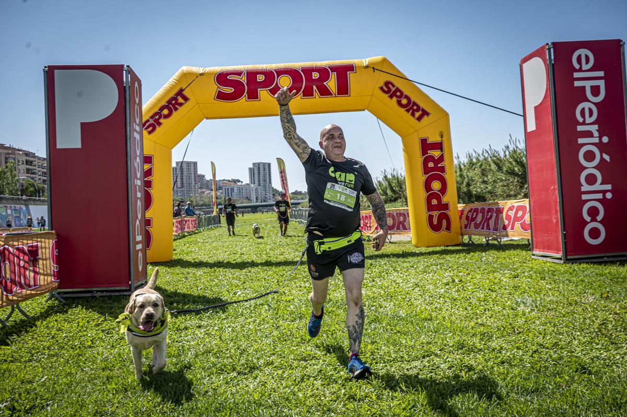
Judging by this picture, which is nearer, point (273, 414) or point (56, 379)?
point (273, 414)

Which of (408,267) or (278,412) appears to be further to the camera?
(408,267)

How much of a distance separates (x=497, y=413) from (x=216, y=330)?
3430 mm

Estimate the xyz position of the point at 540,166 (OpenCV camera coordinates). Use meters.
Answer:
(4.94, -0.91, 8.99)

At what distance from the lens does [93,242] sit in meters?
7.30

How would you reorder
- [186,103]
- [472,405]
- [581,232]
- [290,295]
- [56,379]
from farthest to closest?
[186,103] > [581,232] > [290,295] > [56,379] > [472,405]

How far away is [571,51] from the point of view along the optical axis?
28.0 feet

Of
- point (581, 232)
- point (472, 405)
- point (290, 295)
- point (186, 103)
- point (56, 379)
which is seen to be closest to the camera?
point (472, 405)

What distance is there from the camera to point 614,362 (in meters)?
3.60

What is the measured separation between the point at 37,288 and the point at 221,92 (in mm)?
7082

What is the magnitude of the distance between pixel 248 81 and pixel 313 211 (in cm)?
846

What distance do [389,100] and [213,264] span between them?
22.3 ft

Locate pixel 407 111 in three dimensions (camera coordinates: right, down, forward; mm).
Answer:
(2776, -2860, 12164)

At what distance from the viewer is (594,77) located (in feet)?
27.8

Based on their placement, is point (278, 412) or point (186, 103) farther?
point (186, 103)

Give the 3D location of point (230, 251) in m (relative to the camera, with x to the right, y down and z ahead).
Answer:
(-2.88, 1.48, 14.30)

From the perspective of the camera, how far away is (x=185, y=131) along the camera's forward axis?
12195mm

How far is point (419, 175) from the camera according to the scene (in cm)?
1250

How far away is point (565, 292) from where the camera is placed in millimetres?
6031

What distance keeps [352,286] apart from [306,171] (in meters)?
1.24

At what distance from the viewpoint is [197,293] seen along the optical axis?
754 centimetres

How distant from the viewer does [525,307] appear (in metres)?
5.48

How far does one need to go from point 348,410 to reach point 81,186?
6.43 metres
